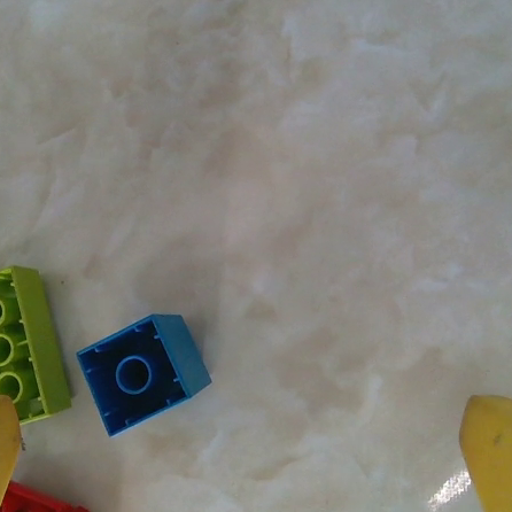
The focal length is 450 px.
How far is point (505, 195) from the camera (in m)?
0.188
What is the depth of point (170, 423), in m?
0.193
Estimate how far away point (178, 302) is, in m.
0.200
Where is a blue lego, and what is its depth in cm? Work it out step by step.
Pixel: (144, 369)
Endpoints: (123, 330), (162, 410)
Size in pixels = √((162 - 123)² + (410 - 330)²) = 89 px
True size ≈ 3.1 cm
Distance = focal length · true size / size in pixels = 450 · 3.1 / 89 = 15.7 cm
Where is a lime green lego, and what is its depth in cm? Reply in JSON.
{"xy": [9, 347], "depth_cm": 19.4}
